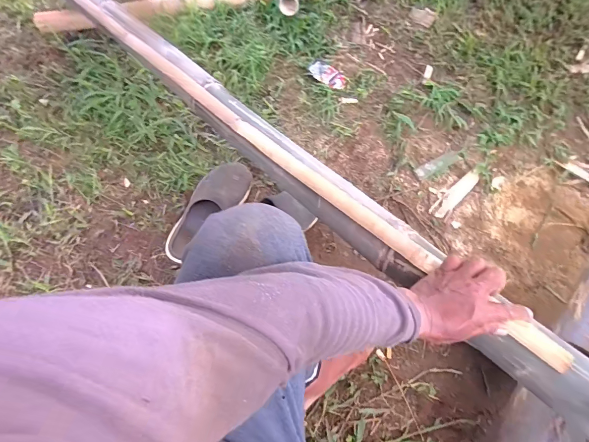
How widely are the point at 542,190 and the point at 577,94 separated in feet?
1.247

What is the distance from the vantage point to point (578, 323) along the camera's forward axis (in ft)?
1.842

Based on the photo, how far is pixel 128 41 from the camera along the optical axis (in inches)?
32.92

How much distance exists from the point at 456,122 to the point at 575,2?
2.682ft

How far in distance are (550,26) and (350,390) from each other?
1371 mm

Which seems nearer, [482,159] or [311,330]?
[311,330]

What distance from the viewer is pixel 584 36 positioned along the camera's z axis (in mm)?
1142

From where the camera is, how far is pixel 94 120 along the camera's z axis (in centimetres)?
100.1

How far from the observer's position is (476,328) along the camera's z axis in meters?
0.406

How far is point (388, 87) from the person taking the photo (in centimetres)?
101.6

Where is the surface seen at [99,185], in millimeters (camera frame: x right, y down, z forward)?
(-516, -95, 884)

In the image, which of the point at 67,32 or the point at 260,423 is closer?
the point at 260,423

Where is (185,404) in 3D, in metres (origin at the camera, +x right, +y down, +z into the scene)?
(-0.048, 0.082, 0.149)

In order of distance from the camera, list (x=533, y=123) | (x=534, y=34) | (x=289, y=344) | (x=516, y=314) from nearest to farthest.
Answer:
1. (x=289, y=344)
2. (x=516, y=314)
3. (x=533, y=123)
4. (x=534, y=34)

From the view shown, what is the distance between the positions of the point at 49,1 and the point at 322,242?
4.684 feet

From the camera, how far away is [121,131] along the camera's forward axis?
0.963m

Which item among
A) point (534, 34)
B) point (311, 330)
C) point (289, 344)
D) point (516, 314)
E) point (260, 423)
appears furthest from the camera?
point (534, 34)

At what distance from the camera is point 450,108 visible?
97.6cm

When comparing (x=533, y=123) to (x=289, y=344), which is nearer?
(x=289, y=344)

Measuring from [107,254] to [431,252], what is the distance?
70.8cm

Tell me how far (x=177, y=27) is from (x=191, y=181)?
59.4cm

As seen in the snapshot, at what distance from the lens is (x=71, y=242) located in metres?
0.808

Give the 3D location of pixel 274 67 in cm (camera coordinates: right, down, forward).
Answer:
(-6.2, -49.0, 106.3)
